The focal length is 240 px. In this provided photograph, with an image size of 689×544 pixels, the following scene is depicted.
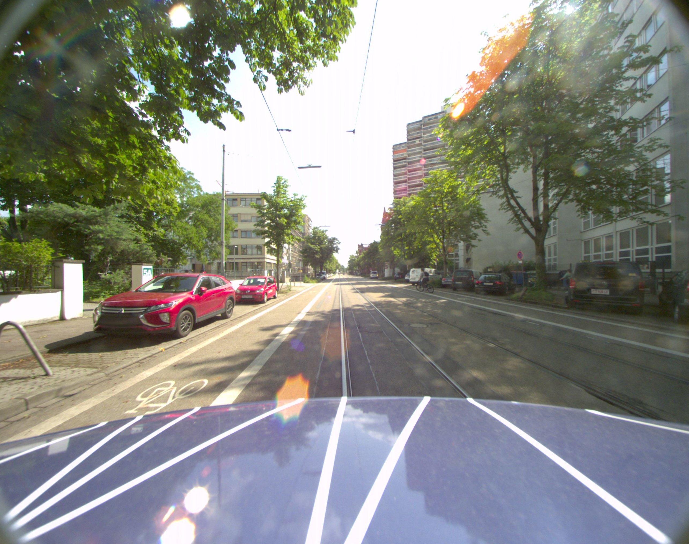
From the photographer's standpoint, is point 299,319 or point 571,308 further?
point 571,308

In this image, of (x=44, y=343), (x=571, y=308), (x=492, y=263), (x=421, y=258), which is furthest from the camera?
(x=421, y=258)

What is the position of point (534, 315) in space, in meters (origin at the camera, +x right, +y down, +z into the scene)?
(7.11, 1.63, 9.14)

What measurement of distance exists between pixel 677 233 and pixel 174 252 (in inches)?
1429

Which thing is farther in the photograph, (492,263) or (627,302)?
(492,263)

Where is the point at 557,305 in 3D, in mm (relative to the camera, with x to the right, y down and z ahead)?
(9222, 1460, 10594)

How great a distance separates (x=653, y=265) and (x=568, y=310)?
900 cm

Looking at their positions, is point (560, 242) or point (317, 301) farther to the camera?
point (560, 242)

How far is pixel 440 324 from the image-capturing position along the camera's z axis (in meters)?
7.66

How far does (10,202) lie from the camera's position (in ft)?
54.6

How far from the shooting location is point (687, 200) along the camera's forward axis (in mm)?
12827

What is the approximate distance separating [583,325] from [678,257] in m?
12.0

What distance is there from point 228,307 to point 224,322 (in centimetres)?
55

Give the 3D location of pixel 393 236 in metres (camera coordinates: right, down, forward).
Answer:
(8.11, -5.95, 40.97)

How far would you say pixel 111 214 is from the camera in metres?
14.3

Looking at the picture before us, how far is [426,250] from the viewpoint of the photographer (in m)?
36.8

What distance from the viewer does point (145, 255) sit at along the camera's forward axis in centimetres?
1509

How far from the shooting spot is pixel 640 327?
6.88m

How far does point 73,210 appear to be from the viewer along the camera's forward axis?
47.6 ft

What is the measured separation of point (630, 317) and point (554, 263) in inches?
1020

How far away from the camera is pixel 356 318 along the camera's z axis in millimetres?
8739

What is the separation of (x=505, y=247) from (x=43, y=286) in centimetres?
3865

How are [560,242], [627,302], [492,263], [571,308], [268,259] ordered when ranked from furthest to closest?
1. [268,259]
2. [492,263]
3. [560,242]
4. [571,308]
5. [627,302]
